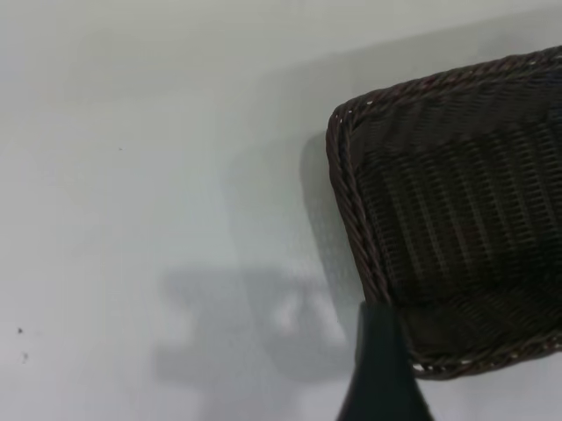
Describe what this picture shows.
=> A dark woven basket, apparently empty, sits on a pale surface and is cut off by the right edge, with shadows to its left and a blurry dark shape at the bottom.
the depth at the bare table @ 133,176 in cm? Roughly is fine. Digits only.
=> 45
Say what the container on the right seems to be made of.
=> Dark woven wicker or rattan
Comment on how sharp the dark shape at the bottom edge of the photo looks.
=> The dark shape at the bottom edge is blurry and out of focus.
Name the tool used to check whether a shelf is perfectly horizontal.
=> A spirit level
